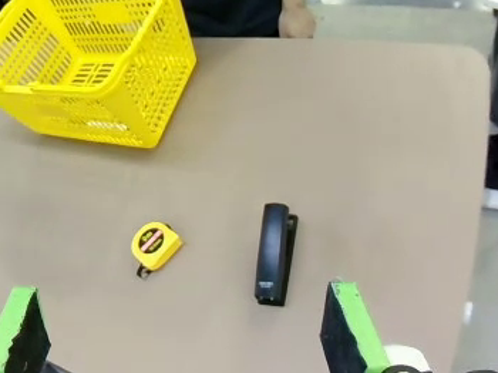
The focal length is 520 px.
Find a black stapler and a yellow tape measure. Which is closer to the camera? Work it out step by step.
Black stapler: at (275, 255), depth ≈ 57.3 cm
Yellow tape measure: at (158, 245), depth ≈ 67.7 cm
Comparison: 57.3 < 67.7
Closer: black stapler
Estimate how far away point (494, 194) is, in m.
1.349
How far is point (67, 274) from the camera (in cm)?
72.9
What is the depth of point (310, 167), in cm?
67.2
